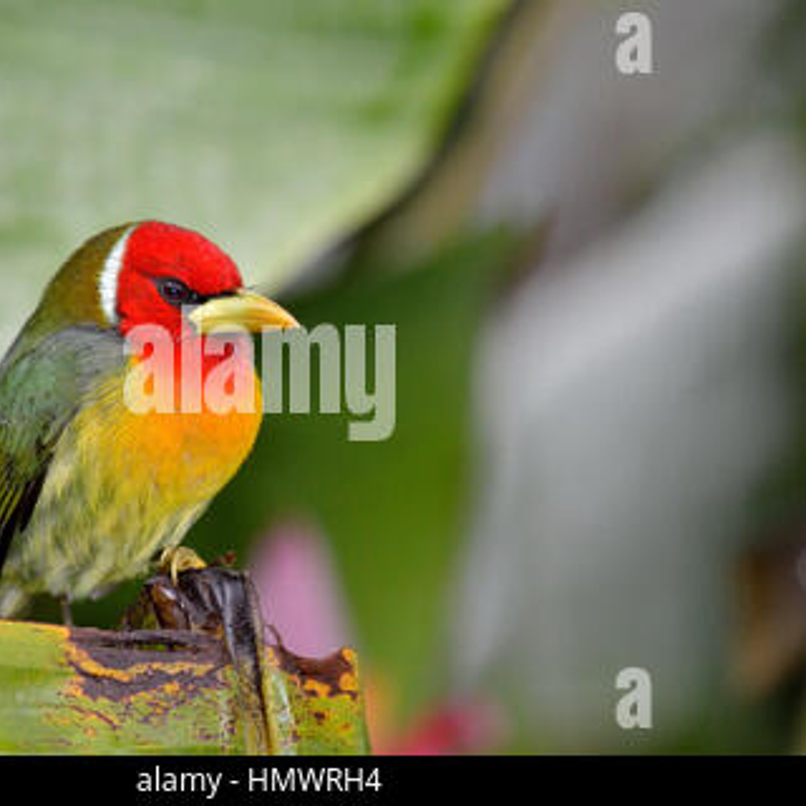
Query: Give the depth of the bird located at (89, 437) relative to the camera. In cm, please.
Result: I'd say 49.7 cm.
